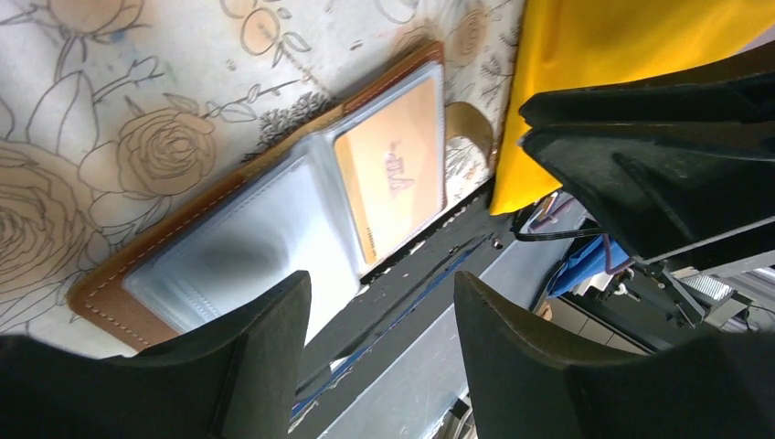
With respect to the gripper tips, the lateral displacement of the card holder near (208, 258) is 5.4 centimeters left.
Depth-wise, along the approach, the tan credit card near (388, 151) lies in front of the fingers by 4.9 centimeters.
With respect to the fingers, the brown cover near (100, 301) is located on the left.
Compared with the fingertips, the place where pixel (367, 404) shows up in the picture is lower.
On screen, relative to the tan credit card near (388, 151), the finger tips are lower.
